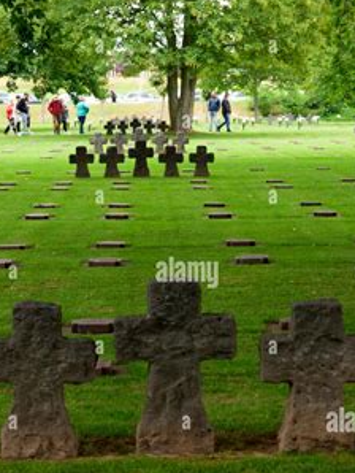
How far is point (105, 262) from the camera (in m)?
13.63
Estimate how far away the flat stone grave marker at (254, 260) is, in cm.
1375.0
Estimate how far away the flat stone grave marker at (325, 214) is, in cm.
1887.5
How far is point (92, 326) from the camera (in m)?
9.49
